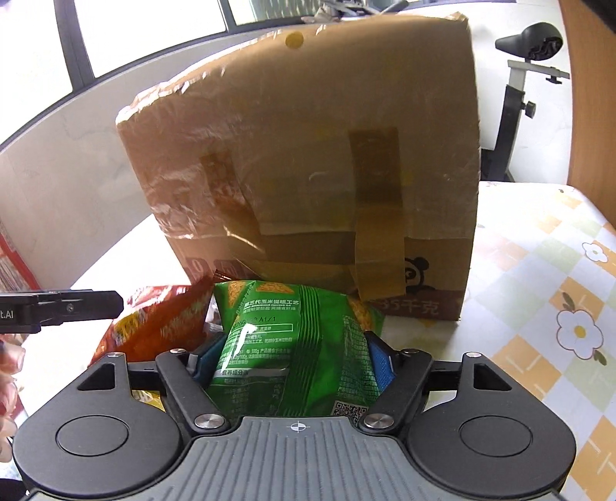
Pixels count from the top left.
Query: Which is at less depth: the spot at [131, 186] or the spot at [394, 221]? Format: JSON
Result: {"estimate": "spot at [394, 221]"}
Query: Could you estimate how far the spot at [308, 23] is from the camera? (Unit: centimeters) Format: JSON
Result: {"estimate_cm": 108.4}
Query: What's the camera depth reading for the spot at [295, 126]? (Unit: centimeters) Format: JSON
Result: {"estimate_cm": 15.7}
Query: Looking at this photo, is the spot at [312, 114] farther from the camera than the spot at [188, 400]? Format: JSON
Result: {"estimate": true}
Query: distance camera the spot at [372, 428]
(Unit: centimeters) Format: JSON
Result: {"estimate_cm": 5.6}
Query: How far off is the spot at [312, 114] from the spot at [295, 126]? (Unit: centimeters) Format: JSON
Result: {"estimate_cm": 1.4}
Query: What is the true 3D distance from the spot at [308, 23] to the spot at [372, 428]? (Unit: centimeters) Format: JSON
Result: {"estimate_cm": 166.3}
